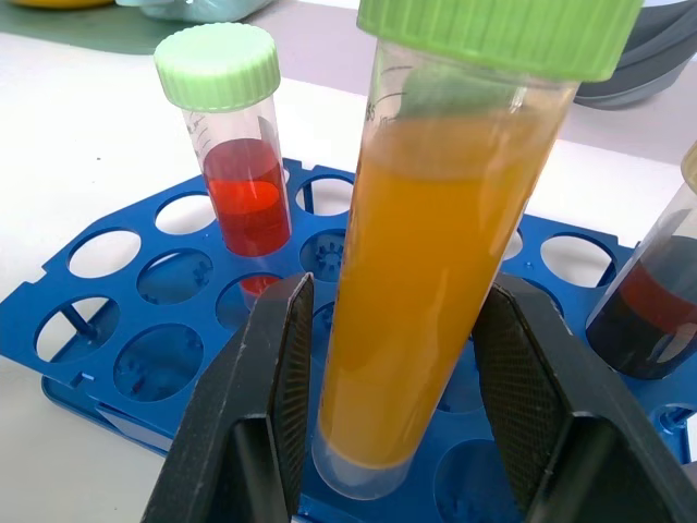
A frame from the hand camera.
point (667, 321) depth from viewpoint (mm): 112
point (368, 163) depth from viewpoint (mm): 67
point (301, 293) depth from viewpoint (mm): 89
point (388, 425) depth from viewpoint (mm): 90
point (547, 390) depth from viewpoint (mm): 62
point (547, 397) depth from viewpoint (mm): 62
